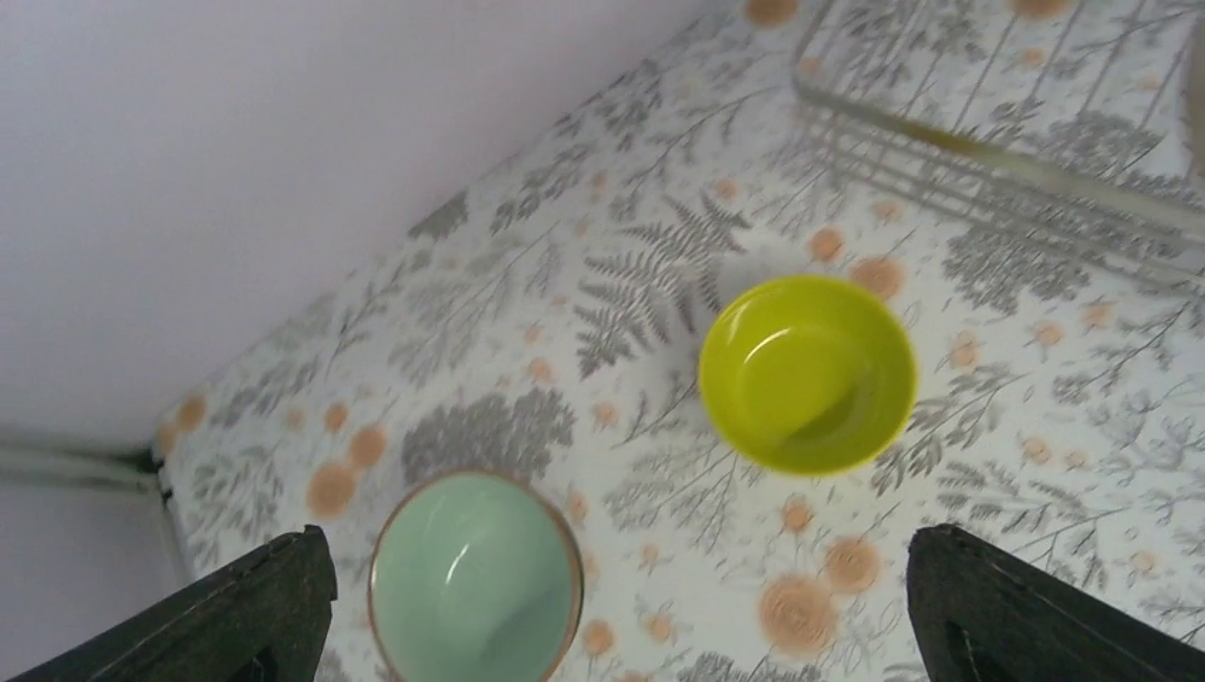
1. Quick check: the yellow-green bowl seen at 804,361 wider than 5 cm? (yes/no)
yes
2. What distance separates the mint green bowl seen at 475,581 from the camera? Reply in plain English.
The image puts the mint green bowl seen at 475,581 at a depth of 35.4 cm.
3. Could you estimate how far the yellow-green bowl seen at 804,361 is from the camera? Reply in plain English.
Along the camera's viewing axis, the yellow-green bowl seen at 804,361 is 37.1 cm out.
